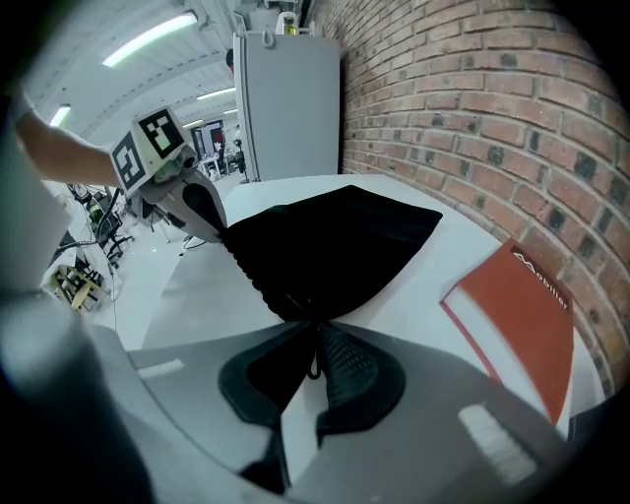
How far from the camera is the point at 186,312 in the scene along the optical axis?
11.6cm

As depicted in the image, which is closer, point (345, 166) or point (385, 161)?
point (385, 161)

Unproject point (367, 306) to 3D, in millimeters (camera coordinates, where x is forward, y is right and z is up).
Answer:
(126, 45, -53)

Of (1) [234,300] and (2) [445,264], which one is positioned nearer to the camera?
(1) [234,300]

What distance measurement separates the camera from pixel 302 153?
0.76 metres

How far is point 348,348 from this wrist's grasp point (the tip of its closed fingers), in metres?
0.04

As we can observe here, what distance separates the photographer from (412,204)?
1.051 feet

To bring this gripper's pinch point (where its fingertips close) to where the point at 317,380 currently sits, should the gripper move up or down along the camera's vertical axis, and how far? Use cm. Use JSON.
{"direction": "down", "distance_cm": 5.3}

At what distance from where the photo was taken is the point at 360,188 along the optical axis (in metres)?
0.37

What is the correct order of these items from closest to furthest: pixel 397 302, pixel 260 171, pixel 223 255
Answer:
1. pixel 397 302
2. pixel 223 255
3. pixel 260 171

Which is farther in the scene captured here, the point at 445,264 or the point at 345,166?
the point at 345,166

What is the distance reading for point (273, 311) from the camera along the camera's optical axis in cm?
12.7

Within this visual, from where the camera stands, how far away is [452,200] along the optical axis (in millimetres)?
315

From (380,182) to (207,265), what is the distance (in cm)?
53.8

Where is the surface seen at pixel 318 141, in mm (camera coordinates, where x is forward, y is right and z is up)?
(739, 5, 613)

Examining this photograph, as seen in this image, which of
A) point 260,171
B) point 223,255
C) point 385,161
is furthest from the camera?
point 260,171

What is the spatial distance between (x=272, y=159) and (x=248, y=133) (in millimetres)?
190

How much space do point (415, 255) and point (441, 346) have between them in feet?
0.39

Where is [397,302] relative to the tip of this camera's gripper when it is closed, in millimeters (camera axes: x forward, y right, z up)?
(20, 83, 2)

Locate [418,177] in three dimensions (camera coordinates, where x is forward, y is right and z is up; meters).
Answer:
(0.410, 0.336, 0.236)

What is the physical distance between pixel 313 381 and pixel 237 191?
51.2 centimetres

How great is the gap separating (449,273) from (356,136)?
0.84 meters

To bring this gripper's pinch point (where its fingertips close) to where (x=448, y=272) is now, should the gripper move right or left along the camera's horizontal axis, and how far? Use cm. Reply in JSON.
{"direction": "right", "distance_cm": 17.2}

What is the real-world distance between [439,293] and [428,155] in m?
0.45

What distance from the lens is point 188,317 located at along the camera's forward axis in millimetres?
112

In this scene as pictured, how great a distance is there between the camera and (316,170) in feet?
2.78

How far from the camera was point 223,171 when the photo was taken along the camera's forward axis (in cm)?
427.9
